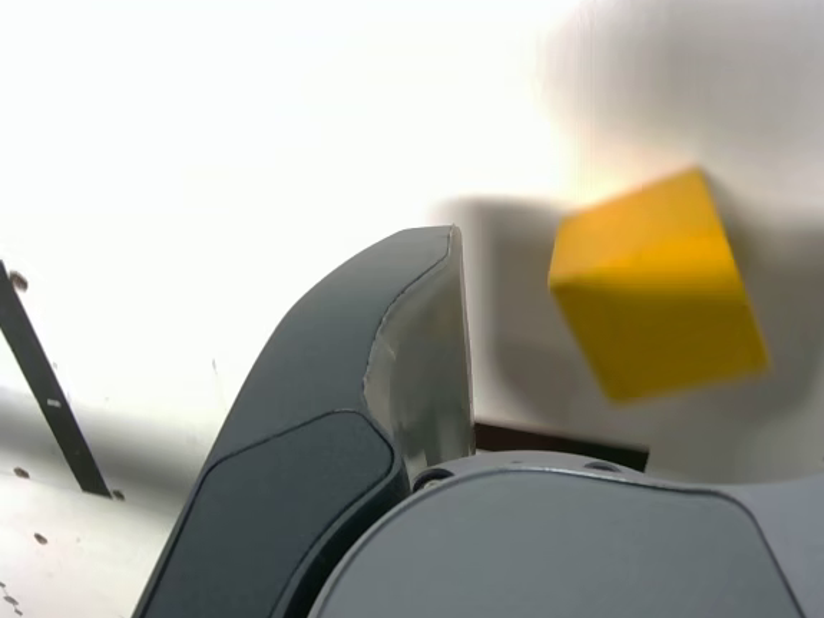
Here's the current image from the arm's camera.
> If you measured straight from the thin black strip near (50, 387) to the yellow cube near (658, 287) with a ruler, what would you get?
~11.2 in
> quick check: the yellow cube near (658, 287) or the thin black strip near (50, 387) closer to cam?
The yellow cube
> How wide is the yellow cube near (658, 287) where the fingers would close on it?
~1.6 in
